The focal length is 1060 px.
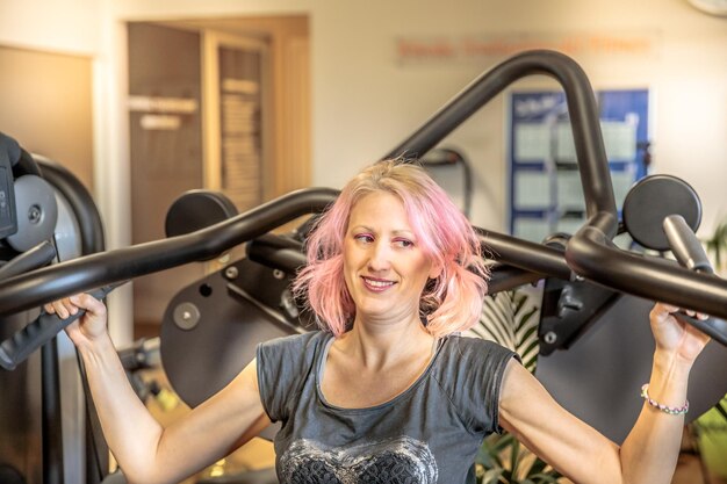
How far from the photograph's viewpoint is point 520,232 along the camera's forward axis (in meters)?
6.08

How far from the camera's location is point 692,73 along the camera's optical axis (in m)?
5.70

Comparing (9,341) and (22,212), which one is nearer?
(9,341)

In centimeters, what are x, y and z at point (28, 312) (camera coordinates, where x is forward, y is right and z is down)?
(227, -72, 15)

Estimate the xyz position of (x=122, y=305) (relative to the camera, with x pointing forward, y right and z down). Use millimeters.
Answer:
(7023, -1595, 423)

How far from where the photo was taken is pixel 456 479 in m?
1.67

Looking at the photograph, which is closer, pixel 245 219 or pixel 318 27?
pixel 245 219

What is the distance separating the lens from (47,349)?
222cm

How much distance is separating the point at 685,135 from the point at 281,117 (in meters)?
3.88

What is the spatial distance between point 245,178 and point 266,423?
6405mm

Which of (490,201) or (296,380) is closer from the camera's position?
(296,380)

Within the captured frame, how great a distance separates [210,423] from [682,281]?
895 millimetres

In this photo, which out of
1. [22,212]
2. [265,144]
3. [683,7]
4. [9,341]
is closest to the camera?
[9,341]

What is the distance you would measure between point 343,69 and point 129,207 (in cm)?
184

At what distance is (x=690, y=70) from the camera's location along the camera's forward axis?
18.7ft

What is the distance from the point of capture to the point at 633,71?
18.9 ft

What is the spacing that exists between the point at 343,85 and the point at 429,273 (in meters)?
4.68

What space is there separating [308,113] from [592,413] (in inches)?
268

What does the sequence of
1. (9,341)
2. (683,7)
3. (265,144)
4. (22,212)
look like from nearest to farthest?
(9,341)
(22,212)
(683,7)
(265,144)

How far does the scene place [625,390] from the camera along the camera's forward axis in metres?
2.09

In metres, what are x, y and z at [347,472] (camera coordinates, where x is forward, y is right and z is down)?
(1.64, -0.02, 0.36)

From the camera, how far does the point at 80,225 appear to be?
92.9 inches

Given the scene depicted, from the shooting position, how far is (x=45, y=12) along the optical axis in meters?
6.17
